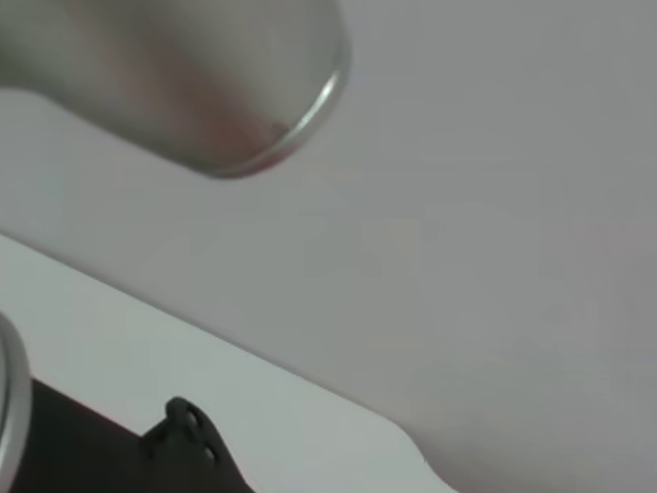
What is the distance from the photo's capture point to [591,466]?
0.520 m

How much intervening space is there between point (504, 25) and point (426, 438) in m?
0.225

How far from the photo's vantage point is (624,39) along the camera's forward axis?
42.0 centimetres

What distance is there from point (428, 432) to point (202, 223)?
0.160 m

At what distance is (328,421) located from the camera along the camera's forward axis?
584 millimetres

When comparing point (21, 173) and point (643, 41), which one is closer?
point (643, 41)

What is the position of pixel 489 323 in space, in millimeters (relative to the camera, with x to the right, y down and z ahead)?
(74, 35, 515)

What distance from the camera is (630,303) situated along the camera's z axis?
1.536 feet

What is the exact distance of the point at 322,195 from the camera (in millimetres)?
533

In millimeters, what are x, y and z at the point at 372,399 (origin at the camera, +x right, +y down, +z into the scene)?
(23, 80, 580)

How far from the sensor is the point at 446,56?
464 mm

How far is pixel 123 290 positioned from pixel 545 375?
26.1 centimetres

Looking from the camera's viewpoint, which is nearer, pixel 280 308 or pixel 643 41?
pixel 643 41

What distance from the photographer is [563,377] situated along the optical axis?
0.505 metres

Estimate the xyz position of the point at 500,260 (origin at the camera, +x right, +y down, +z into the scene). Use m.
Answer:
(0.076, 0.006, 0.495)

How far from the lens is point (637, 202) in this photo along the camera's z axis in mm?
446

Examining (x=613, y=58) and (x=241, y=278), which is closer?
(x=613, y=58)

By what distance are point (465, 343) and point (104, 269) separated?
0.230 m

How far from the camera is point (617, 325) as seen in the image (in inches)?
18.77

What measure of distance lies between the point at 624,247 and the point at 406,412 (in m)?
0.162

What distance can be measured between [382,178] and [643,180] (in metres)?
0.120
